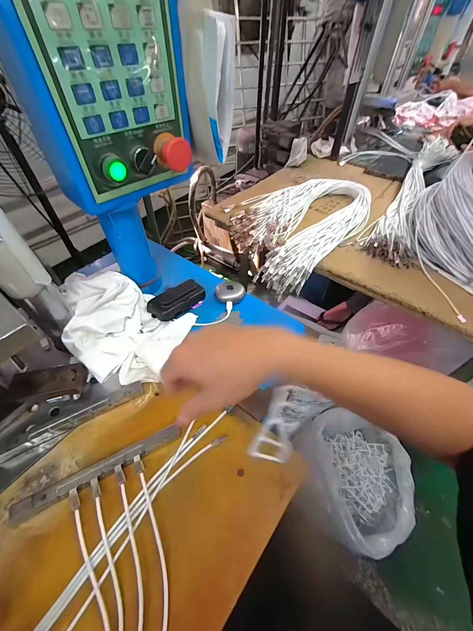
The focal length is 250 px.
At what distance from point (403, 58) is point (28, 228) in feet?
5.468

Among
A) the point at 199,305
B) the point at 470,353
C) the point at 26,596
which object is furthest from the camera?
the point at 470,353

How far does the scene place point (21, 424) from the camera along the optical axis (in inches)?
13.40

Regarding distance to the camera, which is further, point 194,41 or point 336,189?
point 336,189

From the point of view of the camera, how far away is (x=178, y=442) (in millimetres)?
322

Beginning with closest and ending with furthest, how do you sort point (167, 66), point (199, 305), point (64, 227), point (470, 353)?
point (167, 66), point (199, 305), point (470, 353), point (64, 227)

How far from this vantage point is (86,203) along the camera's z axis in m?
0.309

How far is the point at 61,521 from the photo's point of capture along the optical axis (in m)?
0.274

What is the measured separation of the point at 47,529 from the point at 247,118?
221.5 centimetres

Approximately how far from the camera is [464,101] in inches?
54.67

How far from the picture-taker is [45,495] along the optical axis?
0.269m

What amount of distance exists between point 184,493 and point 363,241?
2.167ft

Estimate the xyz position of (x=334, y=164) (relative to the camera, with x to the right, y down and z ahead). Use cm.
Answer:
(37.3, -57.6, 96.8)

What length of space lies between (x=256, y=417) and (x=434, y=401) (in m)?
0.202

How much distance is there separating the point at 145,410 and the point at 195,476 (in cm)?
10.9

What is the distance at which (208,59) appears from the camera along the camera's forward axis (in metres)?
0.278

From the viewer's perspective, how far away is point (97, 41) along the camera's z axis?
0.239 metres

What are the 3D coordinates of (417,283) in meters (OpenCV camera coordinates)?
(0.401, -0.072, 0.562)

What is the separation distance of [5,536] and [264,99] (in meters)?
1.494

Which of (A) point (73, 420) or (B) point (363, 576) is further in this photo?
(B) point (363, 576)

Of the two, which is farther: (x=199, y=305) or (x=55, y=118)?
(x=199, y=305)

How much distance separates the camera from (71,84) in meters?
0.243

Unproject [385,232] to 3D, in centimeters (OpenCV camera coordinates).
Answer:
(37.1, -20.6, 63.1)
